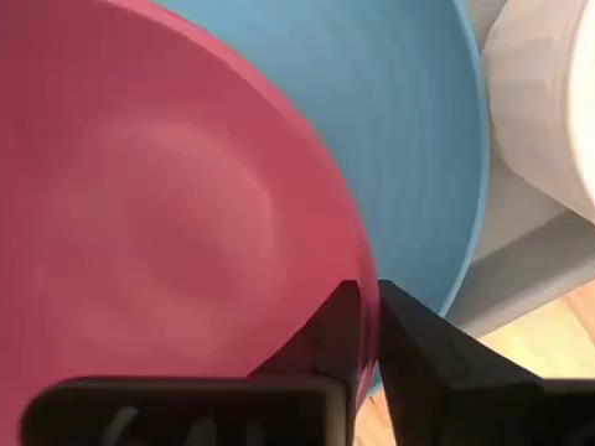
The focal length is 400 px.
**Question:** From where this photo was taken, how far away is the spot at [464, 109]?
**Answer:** 5.3 inches

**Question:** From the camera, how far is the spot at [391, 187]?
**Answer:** 6.5 inches

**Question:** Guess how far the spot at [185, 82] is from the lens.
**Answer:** 4.2 inches

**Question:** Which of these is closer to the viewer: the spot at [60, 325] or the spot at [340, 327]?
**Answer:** The spot at [340, 327]

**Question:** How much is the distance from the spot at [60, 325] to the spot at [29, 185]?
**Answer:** 1.8 inches

